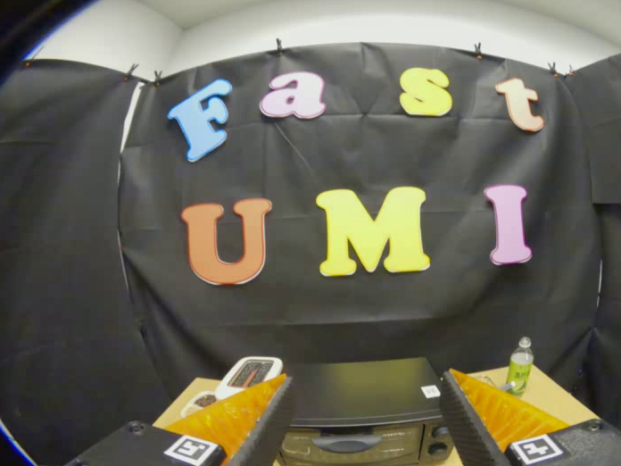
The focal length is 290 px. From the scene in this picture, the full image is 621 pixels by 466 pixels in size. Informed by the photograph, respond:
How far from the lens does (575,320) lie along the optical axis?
715 millimetres

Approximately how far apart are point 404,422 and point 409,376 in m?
0.169

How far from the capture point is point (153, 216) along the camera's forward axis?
91.1 centimetres

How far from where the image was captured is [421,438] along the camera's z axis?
323 mm

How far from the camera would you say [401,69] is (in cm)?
88.6

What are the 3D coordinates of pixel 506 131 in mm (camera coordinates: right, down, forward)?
(690, -468, 824)

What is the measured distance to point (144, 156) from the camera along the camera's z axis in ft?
3.094

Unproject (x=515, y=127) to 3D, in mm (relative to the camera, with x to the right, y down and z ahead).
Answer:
(739, -504, 821)

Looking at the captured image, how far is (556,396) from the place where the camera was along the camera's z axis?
1.386 ft

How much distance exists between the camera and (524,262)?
0.793 meters

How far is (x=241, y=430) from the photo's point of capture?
3.17 inches

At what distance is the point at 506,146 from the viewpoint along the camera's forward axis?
0.825m

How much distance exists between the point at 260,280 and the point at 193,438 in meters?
0.828

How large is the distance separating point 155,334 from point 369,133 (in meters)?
1.065

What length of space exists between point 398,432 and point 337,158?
2.794 ft

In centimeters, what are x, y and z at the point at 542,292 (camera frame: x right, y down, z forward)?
(83.3, 22.8, 76.9)

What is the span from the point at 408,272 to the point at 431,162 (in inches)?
16.74

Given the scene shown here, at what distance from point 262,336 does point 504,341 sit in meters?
0.845
